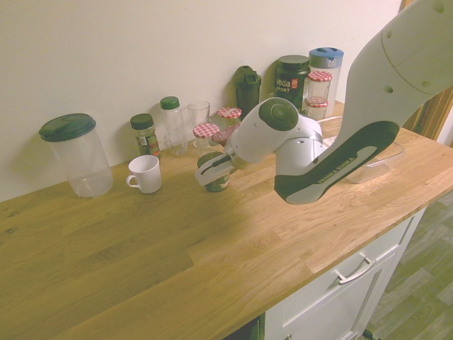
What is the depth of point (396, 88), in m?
0.30
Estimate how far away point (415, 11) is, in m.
0.27
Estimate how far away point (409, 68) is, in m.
0.28
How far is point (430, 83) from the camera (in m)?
0.28
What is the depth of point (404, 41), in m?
0.28
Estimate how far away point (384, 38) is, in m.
0.30
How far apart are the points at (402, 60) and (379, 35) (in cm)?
4.9
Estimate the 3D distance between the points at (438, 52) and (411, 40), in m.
0.03
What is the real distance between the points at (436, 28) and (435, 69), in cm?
3.7
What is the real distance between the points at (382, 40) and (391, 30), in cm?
1.2
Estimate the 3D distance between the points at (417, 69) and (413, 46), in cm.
2.2
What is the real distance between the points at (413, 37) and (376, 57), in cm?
4.0
